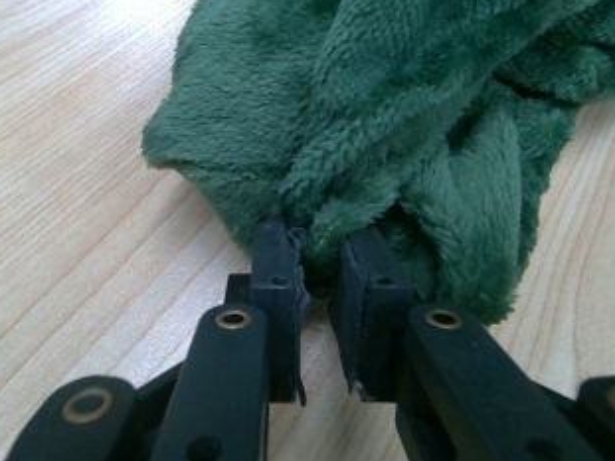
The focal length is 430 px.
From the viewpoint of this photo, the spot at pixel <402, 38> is 8.6 centimetres away.
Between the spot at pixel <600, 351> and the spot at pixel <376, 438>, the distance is 6.5 centimetres.
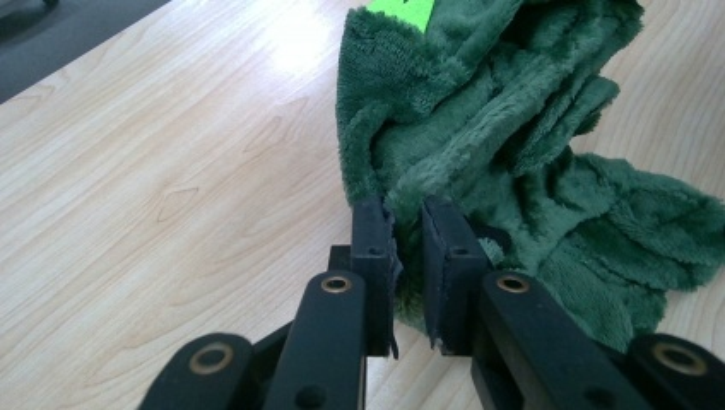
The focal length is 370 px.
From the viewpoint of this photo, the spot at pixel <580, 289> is 16.7 centimetres away.
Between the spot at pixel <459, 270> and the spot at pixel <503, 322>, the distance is 1.5 centimetres.
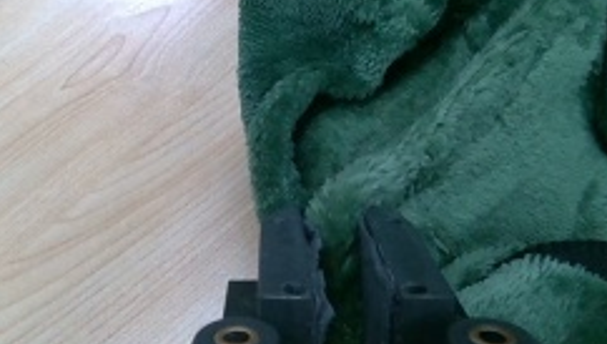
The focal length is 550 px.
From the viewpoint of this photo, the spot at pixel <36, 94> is 22.2 centimetres away.
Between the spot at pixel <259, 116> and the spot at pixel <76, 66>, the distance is 15.7 centimetres.
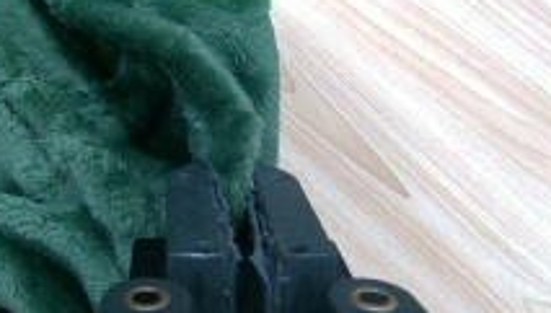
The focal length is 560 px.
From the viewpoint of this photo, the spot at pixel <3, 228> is 10.0 centimetres away.
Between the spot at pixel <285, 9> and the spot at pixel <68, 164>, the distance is 21.7 centimetres.
